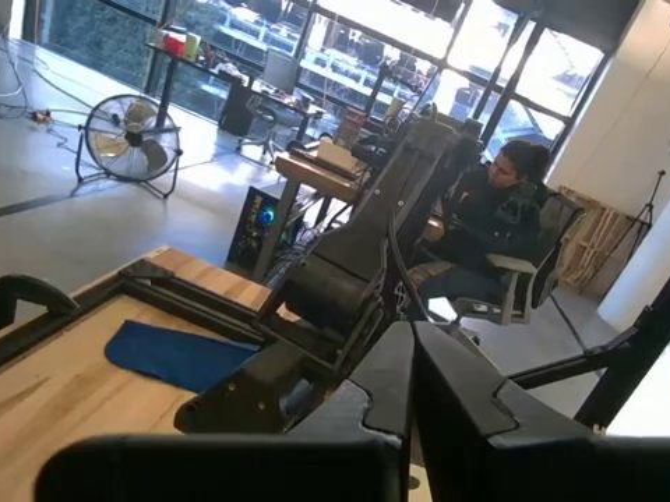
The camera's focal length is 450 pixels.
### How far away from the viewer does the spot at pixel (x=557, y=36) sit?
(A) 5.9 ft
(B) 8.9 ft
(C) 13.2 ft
C

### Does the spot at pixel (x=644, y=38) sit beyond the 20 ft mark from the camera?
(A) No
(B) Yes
A

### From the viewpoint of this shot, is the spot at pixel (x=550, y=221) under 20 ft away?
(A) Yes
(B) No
A

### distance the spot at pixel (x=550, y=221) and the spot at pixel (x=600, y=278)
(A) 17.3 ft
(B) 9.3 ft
B

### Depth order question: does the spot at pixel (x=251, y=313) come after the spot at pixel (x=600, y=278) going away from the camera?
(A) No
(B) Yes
A

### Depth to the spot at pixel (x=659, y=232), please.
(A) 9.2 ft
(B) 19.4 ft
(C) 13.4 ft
C

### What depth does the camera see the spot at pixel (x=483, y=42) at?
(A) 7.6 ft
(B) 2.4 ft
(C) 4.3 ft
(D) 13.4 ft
D

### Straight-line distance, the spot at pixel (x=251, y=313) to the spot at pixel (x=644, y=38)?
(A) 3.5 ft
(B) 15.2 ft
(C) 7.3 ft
B

